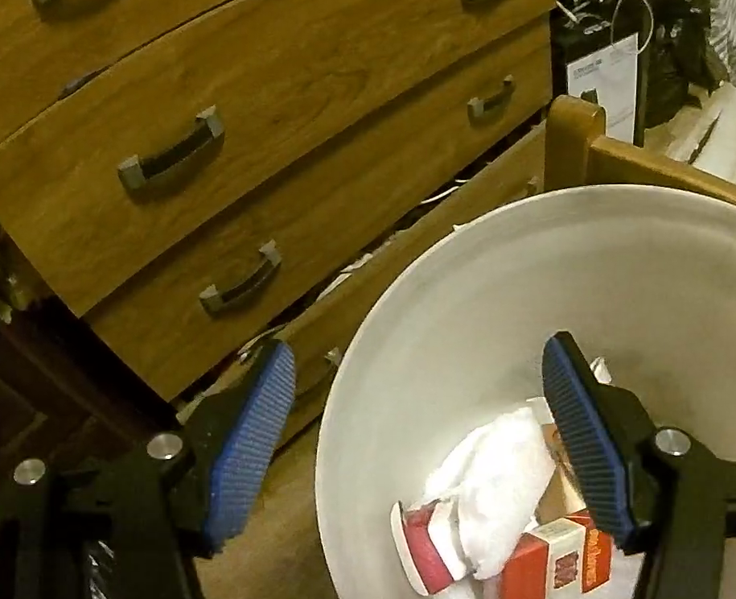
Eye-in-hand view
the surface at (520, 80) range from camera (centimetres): 70.0
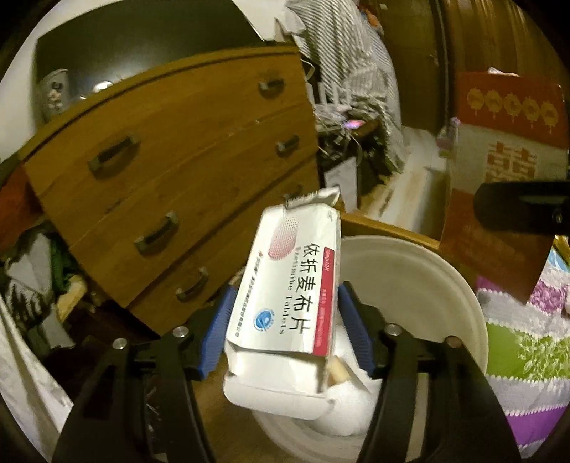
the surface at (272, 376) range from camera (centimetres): 8.4
